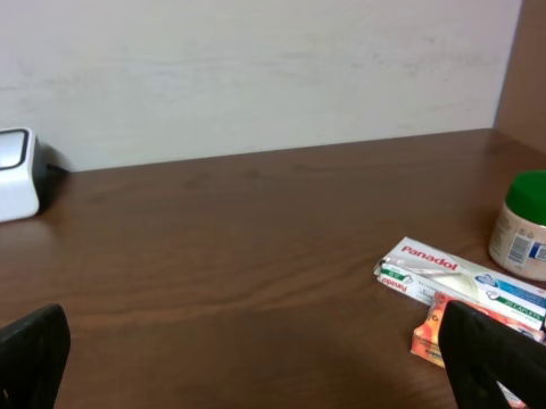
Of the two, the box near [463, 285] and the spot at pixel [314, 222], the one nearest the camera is the box near [463, 285].
